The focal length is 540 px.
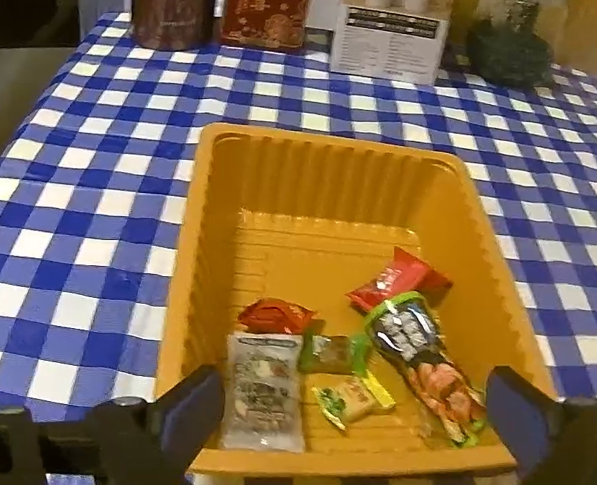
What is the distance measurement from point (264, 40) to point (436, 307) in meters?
0.422

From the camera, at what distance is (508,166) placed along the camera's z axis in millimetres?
536

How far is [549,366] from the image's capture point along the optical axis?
355 millimetres

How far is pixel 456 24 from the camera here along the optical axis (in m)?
0.728

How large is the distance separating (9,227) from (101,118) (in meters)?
0.166

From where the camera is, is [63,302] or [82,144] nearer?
[63,302]

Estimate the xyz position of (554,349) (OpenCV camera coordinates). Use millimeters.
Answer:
(191, 81, 366)

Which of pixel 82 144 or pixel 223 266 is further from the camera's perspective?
pixel 82 144

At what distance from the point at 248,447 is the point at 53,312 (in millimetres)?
166

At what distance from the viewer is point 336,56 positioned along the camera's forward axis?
2.068 feet

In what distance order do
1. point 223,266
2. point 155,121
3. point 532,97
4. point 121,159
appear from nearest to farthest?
point 223,266
point 121,159
point 155,121
point 532,97

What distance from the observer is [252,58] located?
63.7 centimetres

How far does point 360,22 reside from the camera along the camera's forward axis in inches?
23.41

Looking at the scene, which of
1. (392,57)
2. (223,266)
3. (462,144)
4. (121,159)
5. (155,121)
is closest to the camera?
(223,266)

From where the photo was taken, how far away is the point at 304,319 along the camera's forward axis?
0.346 m

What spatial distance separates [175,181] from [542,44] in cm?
50.2

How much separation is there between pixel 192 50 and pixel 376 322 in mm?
443

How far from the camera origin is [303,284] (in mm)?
390

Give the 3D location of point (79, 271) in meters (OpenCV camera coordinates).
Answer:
(-0.157, 0.020, 0.365)

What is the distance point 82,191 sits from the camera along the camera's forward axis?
1.388 feet

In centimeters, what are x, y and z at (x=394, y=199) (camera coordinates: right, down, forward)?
(7.8, -3.6, 43.8)

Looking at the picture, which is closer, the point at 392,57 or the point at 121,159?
the point at 121,159

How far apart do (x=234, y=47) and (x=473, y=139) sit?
0.317m
